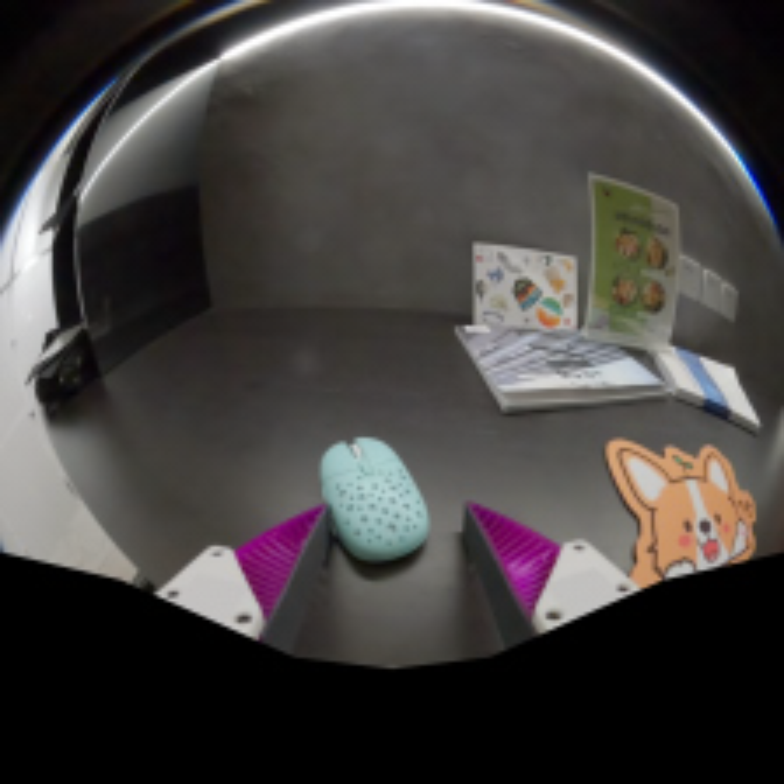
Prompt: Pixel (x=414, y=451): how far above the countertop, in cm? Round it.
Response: 0 cm

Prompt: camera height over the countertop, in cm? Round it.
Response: 18 cm

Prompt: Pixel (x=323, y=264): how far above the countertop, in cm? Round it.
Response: 10 cm

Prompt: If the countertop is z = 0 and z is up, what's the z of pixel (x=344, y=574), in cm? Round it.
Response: 0 cm

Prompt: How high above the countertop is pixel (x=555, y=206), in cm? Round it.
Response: 24 cm

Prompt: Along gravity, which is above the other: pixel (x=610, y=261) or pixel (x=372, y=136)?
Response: Pixel (x=372, y=136)

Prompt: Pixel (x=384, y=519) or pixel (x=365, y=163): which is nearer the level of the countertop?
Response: Pixel (x=384, y=519)

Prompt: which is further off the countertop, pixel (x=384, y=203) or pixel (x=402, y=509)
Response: Pixel (x=384, y=203)

